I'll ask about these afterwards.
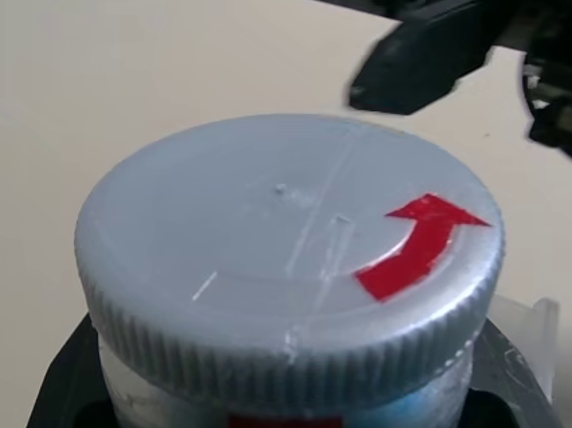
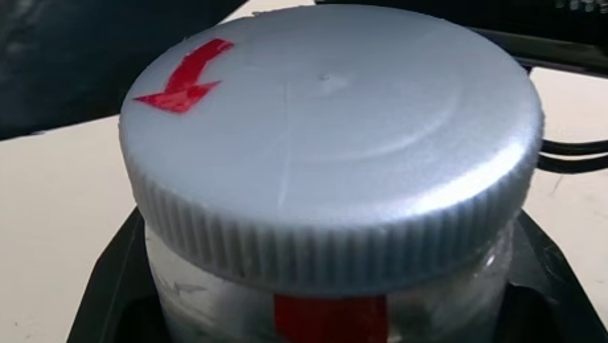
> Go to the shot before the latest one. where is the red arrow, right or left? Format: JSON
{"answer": "right"}
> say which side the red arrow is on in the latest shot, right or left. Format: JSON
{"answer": "left"}
